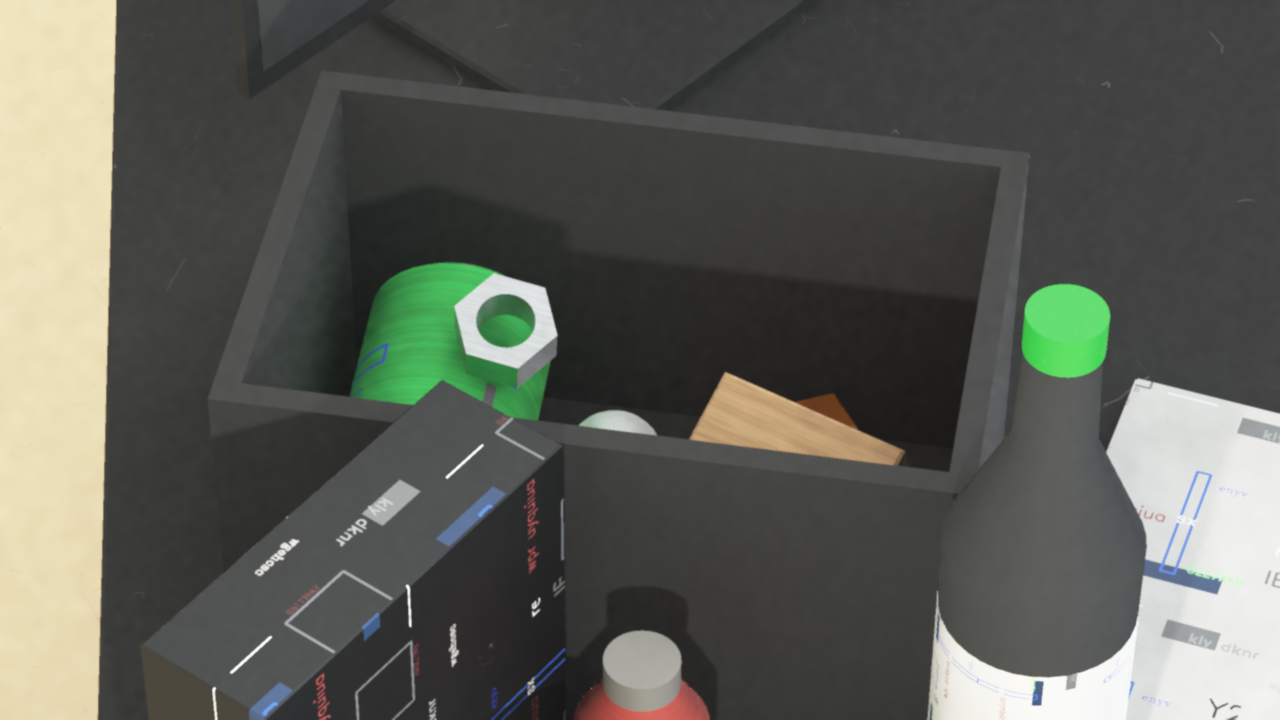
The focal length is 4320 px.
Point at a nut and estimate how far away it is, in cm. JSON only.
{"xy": [511, 303], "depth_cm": 179.5}
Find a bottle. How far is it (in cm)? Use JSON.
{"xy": [1042, 545], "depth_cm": 157.3}
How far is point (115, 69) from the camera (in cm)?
208.7
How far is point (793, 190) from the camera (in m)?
1.810
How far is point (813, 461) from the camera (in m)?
1.659
